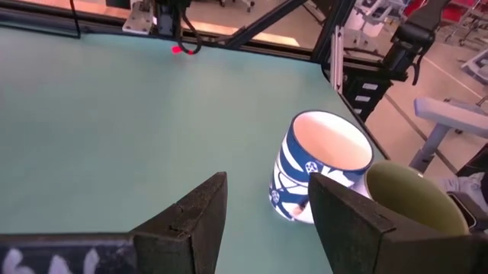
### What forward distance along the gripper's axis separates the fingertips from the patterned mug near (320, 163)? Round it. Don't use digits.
Four inches.

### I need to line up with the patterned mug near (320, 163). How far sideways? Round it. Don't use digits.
Right: two inches.

